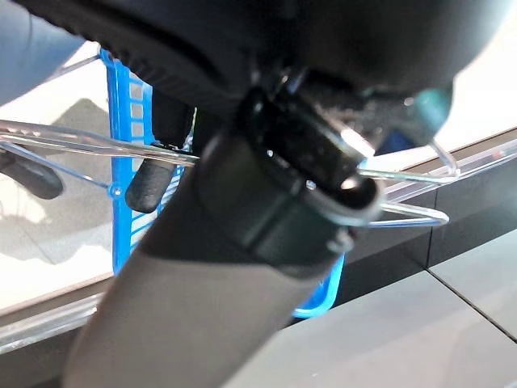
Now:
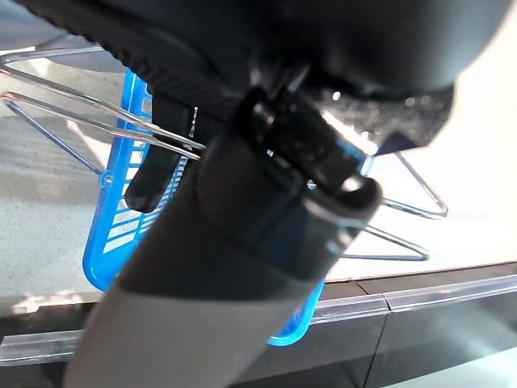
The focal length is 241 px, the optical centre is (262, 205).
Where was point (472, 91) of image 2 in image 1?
out of view
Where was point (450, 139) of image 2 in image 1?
out of view
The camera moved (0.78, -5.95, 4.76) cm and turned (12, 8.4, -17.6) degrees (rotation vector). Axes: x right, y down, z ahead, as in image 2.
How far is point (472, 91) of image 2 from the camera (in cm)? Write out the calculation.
Same point in image 1: out of view, so can't triangulate
Depth by eye ≈ 64.8 cm
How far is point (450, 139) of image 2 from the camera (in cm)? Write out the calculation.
Same point in image 1: out of view, so can't triangulate
Depth by eye ≈ 67.4 cm
